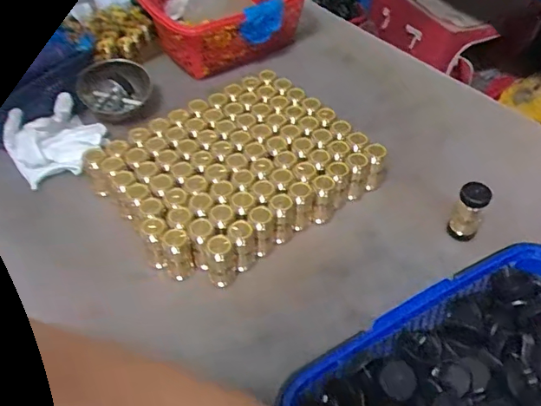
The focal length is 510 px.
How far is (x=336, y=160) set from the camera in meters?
0.662

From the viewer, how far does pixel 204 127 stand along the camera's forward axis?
70.2cm

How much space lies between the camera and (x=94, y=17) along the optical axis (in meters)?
0.912

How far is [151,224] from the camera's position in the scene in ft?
1.934

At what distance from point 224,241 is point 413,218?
0.264 metres

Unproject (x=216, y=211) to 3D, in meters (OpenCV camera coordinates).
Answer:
(-0.064, 0.010, 0.602)

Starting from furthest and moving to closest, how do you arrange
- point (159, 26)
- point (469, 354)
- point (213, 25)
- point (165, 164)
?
point (159, 26)
point (213, 25)
point (165, 164)
point (469, 354)

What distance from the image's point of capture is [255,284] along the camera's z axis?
0.596 m

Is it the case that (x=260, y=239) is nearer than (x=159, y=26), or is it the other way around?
(x=260, y=239)

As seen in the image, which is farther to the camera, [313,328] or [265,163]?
[265,163]

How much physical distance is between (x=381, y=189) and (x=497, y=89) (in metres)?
1.231

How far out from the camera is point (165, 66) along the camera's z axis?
0.890 metres

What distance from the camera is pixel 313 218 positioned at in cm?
65.5

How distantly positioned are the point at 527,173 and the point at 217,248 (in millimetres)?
442

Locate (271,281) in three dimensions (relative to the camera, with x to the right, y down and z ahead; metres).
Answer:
(0.002, 0.092, 0.597)

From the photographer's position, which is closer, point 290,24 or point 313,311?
point 313,311

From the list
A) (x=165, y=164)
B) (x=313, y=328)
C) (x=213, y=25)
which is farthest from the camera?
(x=213, y=25)

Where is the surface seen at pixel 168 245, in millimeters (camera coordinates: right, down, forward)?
(-113, 48, 565)

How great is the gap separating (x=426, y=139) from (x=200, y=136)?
350mm

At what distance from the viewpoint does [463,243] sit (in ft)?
2.112

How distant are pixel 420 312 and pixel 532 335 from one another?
10.3 centimetres

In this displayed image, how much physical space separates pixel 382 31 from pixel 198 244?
1.318m

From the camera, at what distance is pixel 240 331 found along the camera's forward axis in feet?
1.847
